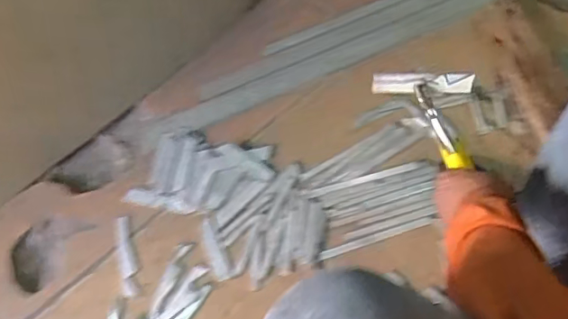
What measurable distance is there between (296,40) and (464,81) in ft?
1.334

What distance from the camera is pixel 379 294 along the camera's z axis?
0.289 metres

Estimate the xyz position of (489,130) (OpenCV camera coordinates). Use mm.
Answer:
(345, -49, 882)

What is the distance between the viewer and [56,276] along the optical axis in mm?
777

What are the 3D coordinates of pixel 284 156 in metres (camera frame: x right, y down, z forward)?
(0.001, -0.005, 0.884)

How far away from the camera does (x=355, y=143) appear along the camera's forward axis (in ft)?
2.897

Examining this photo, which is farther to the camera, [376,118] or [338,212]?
[376,118]

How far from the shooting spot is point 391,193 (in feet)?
2.705

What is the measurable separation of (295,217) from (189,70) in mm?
344

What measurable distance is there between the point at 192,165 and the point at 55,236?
234 millimetres

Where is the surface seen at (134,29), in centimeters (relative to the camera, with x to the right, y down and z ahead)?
(-27.2, -23.8, 95.8)

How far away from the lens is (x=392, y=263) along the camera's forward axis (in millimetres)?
771

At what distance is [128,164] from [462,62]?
61.5 centimetres

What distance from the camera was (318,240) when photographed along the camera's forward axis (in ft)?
2.588

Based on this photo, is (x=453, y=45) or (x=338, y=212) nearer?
(x=338, y=212)

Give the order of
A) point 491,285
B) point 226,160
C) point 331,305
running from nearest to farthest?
point 331,305 < point 491,285 < point 226,160

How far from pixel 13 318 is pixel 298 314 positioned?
614mm

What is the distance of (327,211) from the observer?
2.666ft

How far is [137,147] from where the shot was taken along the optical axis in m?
0.881

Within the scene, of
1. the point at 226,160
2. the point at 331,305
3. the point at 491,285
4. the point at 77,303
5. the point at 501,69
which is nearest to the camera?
the point at 331,305

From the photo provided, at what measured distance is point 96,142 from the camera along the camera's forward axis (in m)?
0.895

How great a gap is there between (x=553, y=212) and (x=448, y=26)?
514mm

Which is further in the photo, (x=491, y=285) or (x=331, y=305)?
(x=491, y=285)
